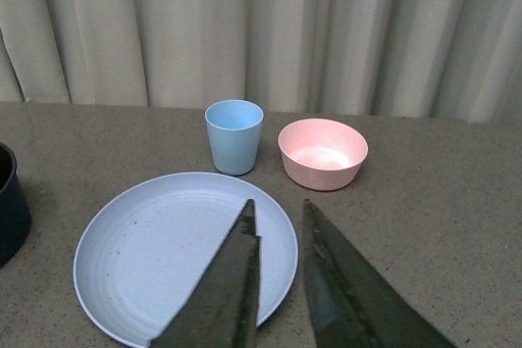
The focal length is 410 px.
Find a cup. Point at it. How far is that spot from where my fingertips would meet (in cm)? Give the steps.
Where the fingertips would meet: at (268, 209), depth ≈ 10.0 cm
Cup: at (233, 120), depth ≈ 57.6 cm
Forward = object depth − fingertip depth = 57.6 − 10.0 = 47.6 cm
Right of the fingertips ≈ -1.1 cm
Down from the fingertips ≈ -1.9 cm
Straight-line distance = √(forward² + right² + down²) = √(47.6² + (-1.1)² + (-1.9)²) = 47.7 cm
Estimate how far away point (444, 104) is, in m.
0.724
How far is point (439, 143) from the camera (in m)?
0.629
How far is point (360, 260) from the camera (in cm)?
7.8
